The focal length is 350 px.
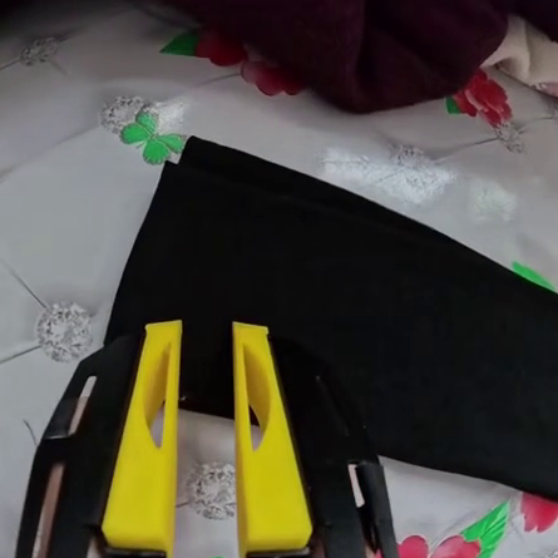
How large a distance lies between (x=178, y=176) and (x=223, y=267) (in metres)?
0.061

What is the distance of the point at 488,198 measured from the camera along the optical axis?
238 mm

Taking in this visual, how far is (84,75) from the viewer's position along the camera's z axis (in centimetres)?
20.7

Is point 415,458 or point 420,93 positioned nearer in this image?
point 415,458

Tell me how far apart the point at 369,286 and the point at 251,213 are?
0.253 ft

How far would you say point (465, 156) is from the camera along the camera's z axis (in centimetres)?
24.3

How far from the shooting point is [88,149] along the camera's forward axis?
0.194 metres

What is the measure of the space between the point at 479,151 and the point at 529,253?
8.5 cm

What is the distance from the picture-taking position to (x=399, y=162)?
0.751 feet

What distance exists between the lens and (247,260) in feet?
0.622

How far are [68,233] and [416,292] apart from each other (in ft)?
0.676

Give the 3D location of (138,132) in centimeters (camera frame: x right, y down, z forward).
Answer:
(-8.5, -9.5, 20.2)

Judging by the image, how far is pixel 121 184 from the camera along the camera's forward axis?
0.192 meters

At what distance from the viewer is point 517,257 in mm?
231

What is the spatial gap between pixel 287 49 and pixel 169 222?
0.138m

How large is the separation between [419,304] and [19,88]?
1.027 feet

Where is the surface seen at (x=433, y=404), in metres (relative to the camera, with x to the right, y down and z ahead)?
(0.093, 0.070, 0.190)

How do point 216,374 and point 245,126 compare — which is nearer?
point 216,374

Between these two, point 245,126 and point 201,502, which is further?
point 245,126

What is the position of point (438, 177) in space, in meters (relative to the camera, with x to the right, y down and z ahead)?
(0.111, -0.072, 0.232)

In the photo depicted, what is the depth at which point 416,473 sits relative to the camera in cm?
18.3
